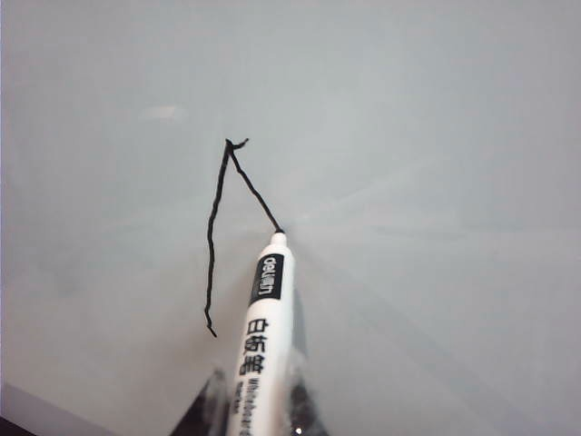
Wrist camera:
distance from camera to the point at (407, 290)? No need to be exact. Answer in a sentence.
The camera sees the point at (407, 290) at a depth of 0.17 m.

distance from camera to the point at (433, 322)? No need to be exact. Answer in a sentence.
The camera sees the point at (433, 322) at a depth of 0.17 m.

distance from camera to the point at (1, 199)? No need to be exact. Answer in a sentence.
The camera sees the point at (1, 199) at a depth of 0.27 m.

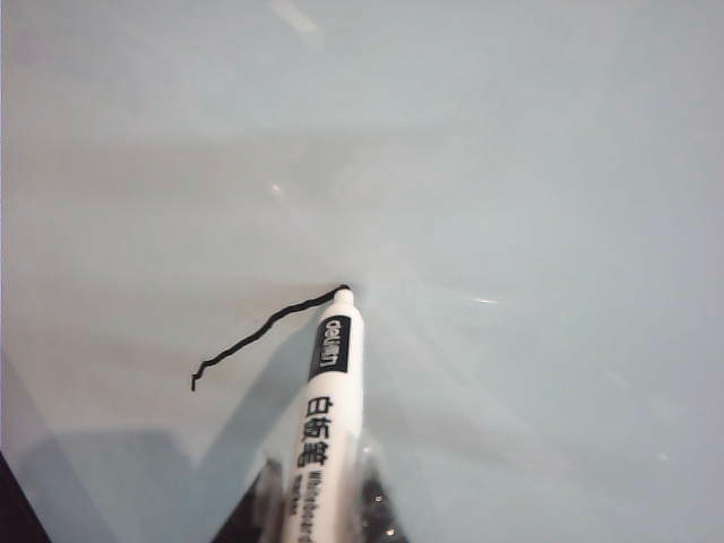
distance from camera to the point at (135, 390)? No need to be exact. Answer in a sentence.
The camera sees the point at (135, 390) at a depth of 0.26 m.

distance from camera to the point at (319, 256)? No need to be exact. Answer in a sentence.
The camera sees the point at (319, 256) at a depth of 0.20 m.

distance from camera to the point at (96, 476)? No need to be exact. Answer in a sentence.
The camera sees the point at (96, 476) at a depth of 0.29 m.

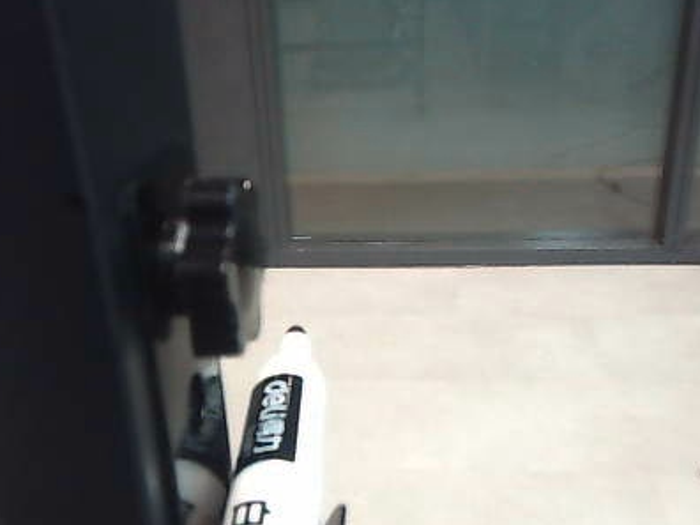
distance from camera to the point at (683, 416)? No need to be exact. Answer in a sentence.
The camera sees the point at (683, 416) at a depth of 1.61 m.

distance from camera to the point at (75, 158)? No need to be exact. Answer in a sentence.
The camera sees the point at (75, 158) at a depth of 0.08 m.

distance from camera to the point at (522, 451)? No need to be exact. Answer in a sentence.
The camera sees the point at (522, 451) at a depth of 1.51 m.

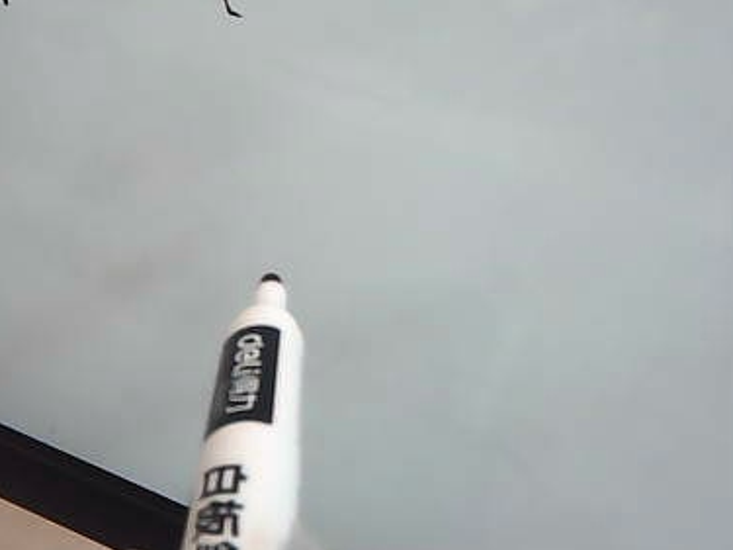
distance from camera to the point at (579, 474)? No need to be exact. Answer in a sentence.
The camera sees the point at (579, 474) at a depth of 0.35 m.

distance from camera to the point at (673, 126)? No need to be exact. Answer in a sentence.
The camera sees the point at (673, 126) at a depth of 0.28 m.

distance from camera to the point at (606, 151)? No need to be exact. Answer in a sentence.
The camera sees the point at (606, 151) at a depth of 0.29 m.

